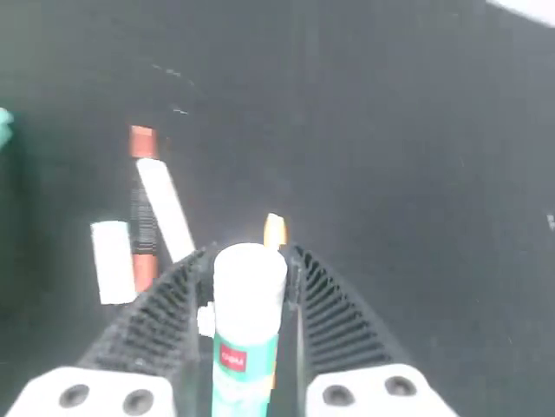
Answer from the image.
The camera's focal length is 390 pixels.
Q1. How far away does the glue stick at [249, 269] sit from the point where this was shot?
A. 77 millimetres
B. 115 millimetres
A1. B

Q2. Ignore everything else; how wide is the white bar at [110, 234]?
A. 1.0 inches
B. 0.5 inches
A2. A

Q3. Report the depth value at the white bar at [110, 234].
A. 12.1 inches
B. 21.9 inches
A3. A

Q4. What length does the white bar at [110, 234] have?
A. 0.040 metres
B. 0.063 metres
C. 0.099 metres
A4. B

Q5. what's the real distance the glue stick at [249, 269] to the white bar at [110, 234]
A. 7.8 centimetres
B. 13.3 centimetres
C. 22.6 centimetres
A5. C

